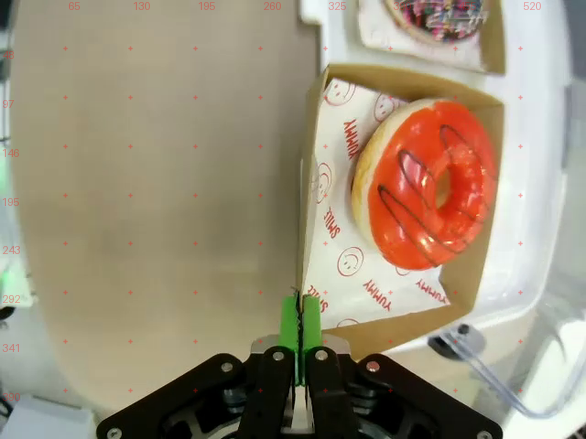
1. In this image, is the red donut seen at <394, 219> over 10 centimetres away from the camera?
Yes.
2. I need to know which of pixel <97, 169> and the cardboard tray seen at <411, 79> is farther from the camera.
Pixel <97, 169>.
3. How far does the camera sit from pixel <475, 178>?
Approx. 14.8 centimetres.
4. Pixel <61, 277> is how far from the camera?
Approx. 24.9 centimetres.
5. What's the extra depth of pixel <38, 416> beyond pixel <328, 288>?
Approx. 92.5 centimetres.
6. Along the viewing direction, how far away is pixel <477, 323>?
Approx. 31.4 centimetres.
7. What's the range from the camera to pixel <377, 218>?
Approx. 14.6 centimetres.
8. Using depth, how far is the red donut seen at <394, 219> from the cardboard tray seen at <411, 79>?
Approx. 6.8 centimetres.
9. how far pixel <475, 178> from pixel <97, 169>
Approx. 26.1 centimetres.
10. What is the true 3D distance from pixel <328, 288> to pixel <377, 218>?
Approx. 4.9 centimetres.
